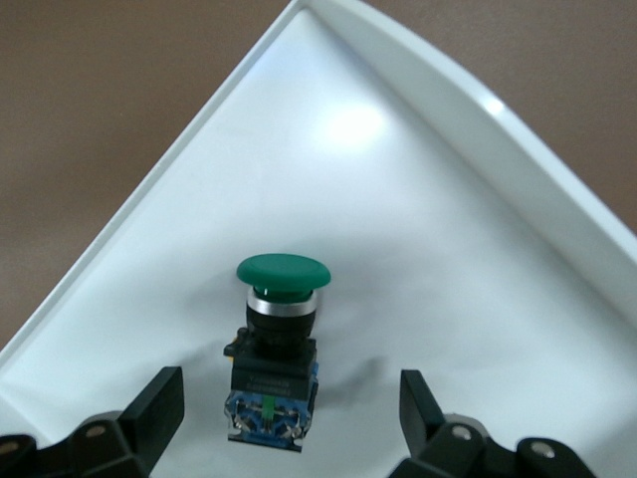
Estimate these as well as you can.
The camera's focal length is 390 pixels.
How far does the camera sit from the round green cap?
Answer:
Around 7.0 in
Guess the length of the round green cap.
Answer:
Around 1.7 in
